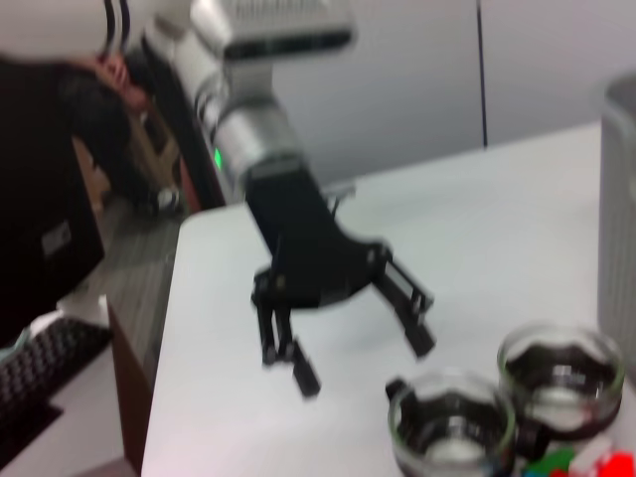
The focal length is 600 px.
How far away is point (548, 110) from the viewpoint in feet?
2.746

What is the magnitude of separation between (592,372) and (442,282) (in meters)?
0.173

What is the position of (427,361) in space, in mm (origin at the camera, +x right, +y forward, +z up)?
(82, 477, -94)

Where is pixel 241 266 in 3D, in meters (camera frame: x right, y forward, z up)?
(-0.088, 0.644, -0.026)

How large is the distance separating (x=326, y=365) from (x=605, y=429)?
20.8 centimetres

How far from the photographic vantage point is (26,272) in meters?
0.820

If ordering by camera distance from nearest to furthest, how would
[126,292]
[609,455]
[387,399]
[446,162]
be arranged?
[609,455], [387,399], [446,162], [126,292]

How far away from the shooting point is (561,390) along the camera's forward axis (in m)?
0.418

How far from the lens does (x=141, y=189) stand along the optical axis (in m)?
2.507

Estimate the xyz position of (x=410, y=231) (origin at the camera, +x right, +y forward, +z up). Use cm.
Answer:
(9.2, 63.8, 1.2)

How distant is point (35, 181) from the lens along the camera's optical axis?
799 millimetres

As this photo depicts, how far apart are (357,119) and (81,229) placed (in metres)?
0.429

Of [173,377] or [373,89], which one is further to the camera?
[373,89]

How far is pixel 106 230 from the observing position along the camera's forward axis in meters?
2.465

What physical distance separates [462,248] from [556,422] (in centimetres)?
24.0

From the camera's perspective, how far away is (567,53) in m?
0.793

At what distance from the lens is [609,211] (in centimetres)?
37.1

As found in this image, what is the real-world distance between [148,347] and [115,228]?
849 mm

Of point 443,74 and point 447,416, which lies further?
point 443,74

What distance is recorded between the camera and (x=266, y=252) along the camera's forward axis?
0.657 meters

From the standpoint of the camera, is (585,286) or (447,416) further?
(585,286)

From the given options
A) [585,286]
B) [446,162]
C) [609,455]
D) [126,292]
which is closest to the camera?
[609,455]

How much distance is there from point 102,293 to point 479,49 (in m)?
1.647
